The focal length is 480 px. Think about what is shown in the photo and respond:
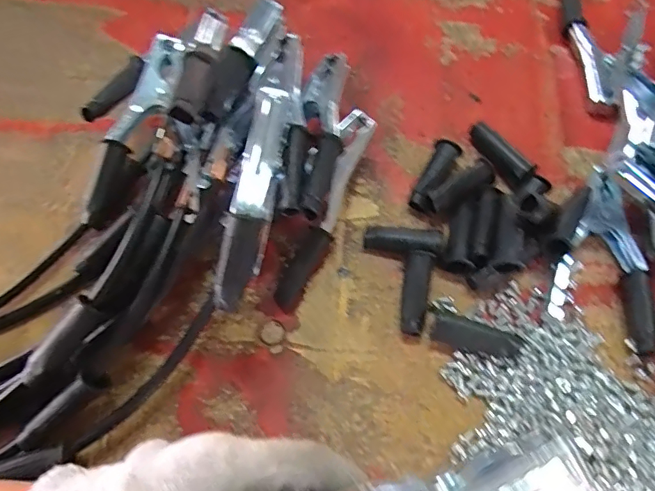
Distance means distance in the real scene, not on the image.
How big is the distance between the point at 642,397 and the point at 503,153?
0.21 meters

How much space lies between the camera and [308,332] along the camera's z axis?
1.168 ft

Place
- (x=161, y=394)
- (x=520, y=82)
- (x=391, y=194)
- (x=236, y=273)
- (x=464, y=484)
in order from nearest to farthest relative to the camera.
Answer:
(x=464, y=484) → (x=236, y=273) → (x=161, y=394) → (x=391, y=194) → (x=520, y=82)

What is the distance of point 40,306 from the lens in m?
0.36

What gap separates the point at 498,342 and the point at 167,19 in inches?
17.24

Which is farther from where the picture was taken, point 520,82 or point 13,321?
point 520,82

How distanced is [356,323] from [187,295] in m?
0.13

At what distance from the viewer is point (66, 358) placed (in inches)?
12.33

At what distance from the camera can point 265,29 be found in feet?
1.30

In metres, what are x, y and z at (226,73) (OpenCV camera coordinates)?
(-0.072, -0.123, 0.343)

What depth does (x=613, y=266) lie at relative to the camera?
1.224ft

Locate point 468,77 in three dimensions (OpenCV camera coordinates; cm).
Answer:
(13.1, -15.6, 44.3)

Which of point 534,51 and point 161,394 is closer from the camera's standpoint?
point 161,394

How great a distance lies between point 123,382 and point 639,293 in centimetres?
37.5

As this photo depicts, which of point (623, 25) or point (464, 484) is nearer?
point (464, 484)

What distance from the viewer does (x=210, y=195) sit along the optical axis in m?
0.34

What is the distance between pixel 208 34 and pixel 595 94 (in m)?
0.33

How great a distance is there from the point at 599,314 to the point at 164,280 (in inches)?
12.58

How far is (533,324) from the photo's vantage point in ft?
1.15

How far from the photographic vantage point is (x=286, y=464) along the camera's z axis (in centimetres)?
21.1

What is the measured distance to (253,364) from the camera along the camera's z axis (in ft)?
1.14

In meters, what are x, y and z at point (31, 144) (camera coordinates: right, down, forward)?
(-0.252, -0.086, 0.415)

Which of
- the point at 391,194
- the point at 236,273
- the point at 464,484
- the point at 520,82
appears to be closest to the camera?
the point at 464,484
